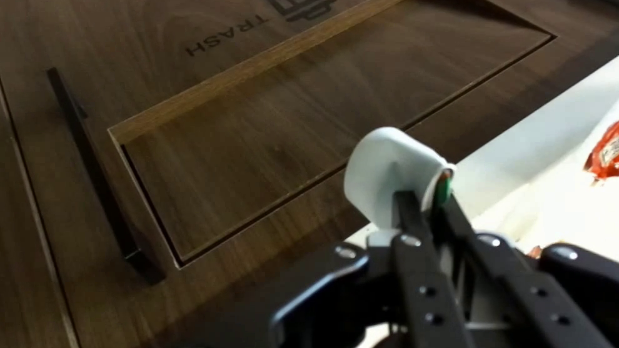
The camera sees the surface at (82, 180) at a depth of 34.7 cm.
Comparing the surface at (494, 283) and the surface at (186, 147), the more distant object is the surface at (186, 147).
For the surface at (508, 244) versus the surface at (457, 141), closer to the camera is the surface at (508, 244).
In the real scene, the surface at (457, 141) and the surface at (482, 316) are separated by 21.0 cm, point to point.
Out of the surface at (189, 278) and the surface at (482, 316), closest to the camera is the surface at (482, 316).
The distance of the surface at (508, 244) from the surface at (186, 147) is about 28.9 cm.
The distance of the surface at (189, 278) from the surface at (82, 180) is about 12.9 cm.
